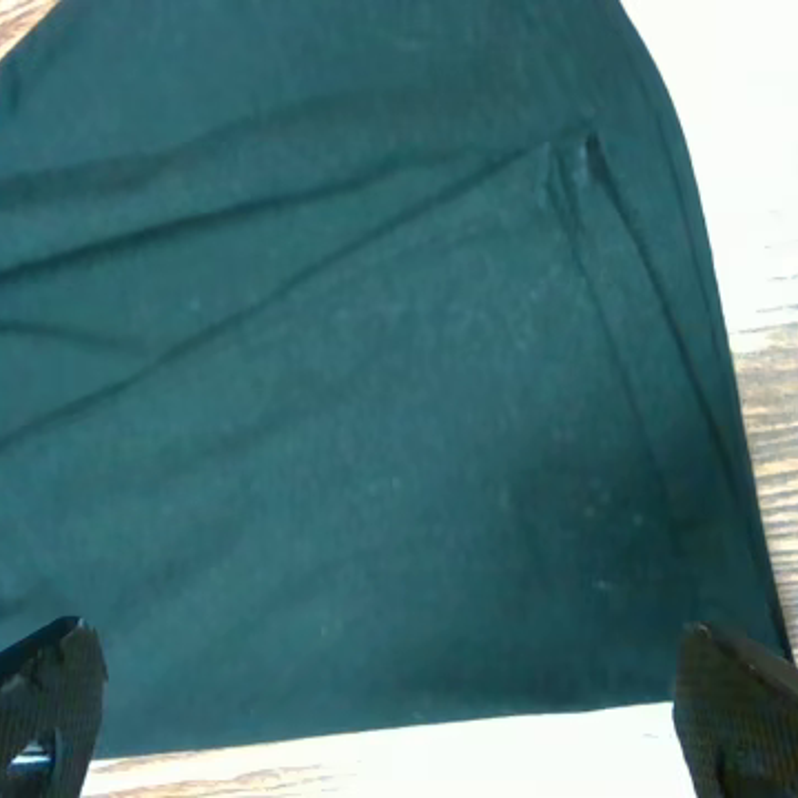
my fingertips and the dark cloth at 256,389: how far apart?
a: 8.8cm
b: 17.3cm
c: 6.2cm
d: 12.3cm
Answer:
b
